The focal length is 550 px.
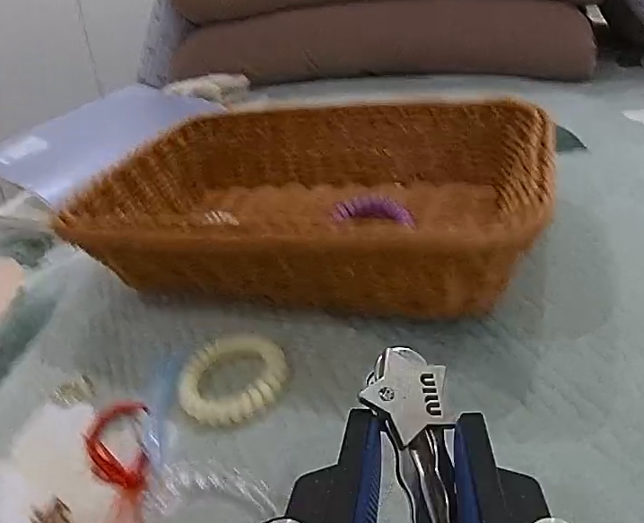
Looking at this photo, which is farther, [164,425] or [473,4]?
[473,4]

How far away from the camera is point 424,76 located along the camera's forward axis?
67.7cm

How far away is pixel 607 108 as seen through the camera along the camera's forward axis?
1.631ft

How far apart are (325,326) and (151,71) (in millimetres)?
736

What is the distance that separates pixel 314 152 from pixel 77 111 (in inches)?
14.63

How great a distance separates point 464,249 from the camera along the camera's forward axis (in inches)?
8.42

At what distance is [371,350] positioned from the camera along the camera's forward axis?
0.263 meters

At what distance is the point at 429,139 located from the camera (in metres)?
0.374

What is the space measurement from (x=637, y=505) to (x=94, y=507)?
0.221m

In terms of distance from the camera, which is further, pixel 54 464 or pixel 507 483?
pixel 54 464

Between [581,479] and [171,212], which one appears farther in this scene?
[171,212]

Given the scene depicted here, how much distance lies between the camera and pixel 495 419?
211 mm

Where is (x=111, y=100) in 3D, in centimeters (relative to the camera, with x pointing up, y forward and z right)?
(20.1, 64.1, -27.0)

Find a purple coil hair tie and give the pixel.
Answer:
[371, 211]

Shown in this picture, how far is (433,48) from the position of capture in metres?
0.649

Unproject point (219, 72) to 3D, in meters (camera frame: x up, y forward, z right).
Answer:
(0.276, 0.773, -0.158)

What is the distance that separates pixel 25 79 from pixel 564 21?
123.6 cm

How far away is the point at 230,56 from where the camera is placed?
75.6cm
